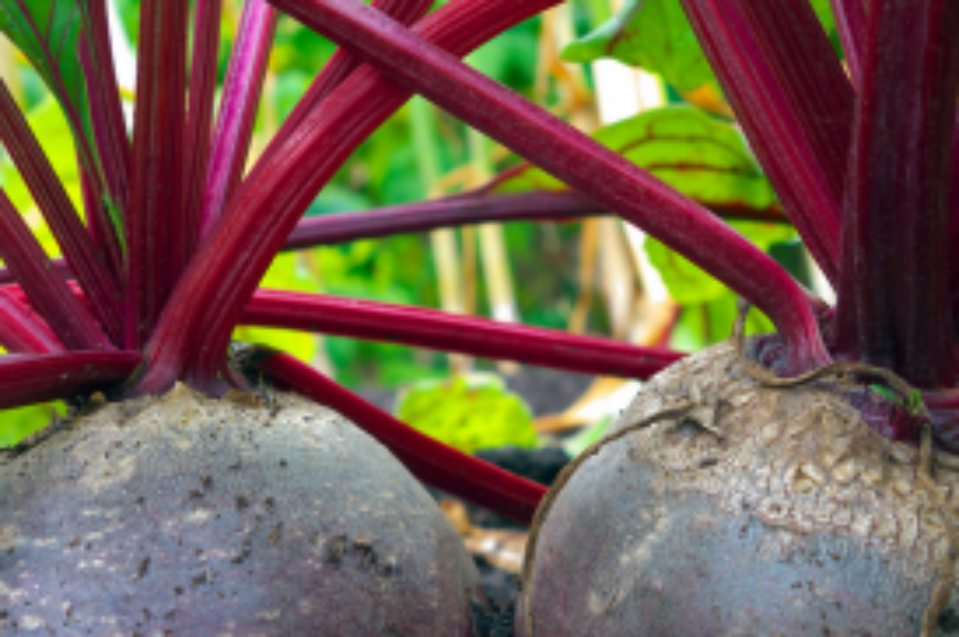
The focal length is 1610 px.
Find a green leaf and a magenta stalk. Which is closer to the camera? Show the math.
Green leaf: at (680, 159), depth ~ 33.5 cm
Magenta stalk: at (274, 313), depth ~ 29.1 cm
Compare the depths: 29.1 < 33.5
Answer: magenta stalk
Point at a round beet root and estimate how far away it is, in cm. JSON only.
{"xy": [820, 628], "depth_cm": 19.9}
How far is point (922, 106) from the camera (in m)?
0.195
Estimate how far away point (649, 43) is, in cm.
31.5
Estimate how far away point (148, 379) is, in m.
0.245
